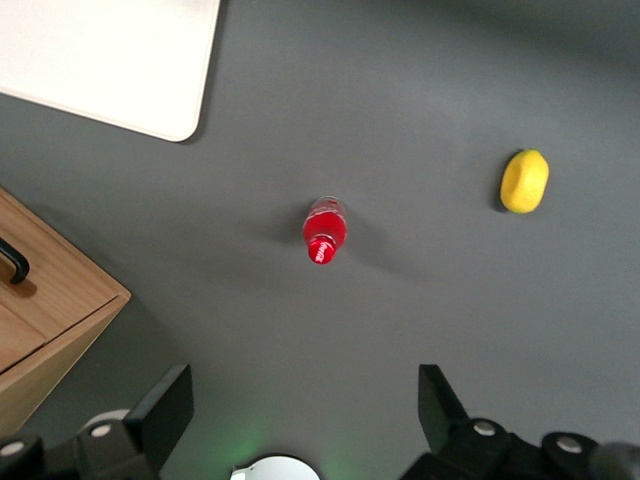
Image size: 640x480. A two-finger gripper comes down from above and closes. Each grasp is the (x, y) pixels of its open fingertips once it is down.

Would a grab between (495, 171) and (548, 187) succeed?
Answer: Yes

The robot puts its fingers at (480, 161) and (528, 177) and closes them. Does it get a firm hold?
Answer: No

